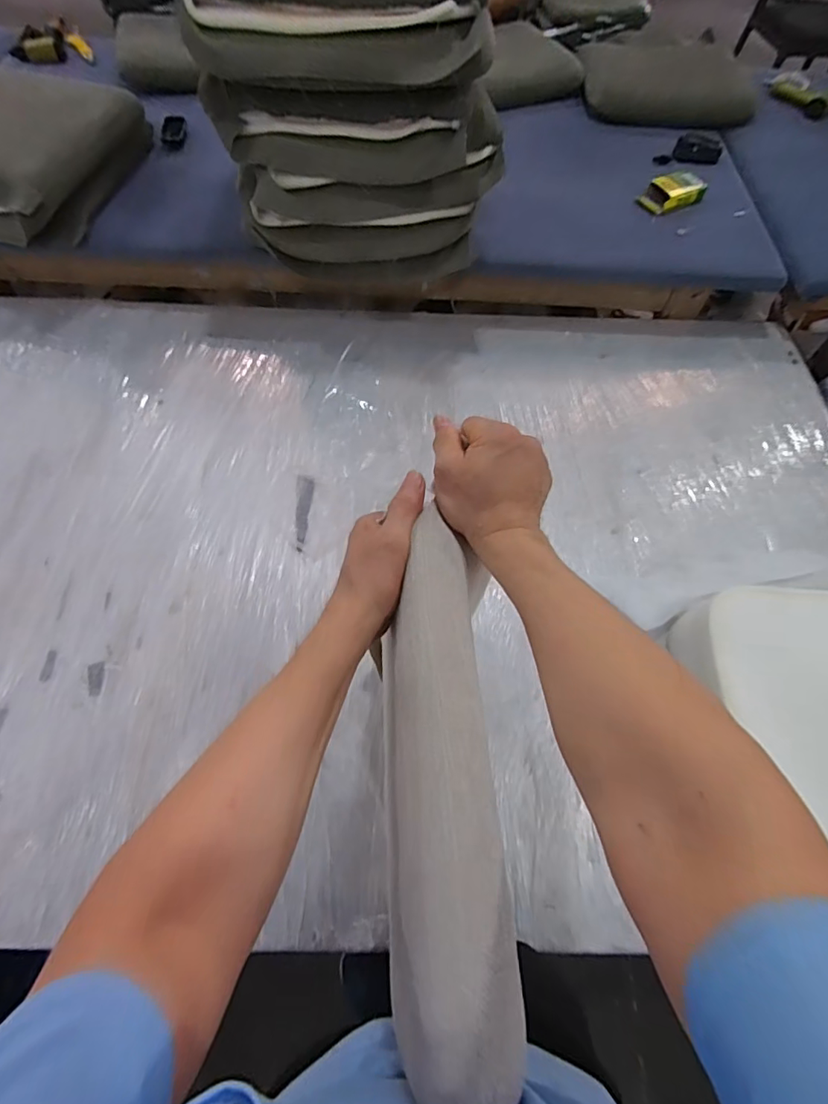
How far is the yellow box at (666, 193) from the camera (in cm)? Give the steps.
Endpoints: (637, 204), (704, 182)
Physical size ≈ 16.1 cm
Apparent size = √((704 − 637)² + (204 − 182)²) = 71 px
Focal length ≈ 510 px
Distance = focal length × physical size ÷ apparent size = 510 × 16.1 ÷ 71 = 115.6 cm
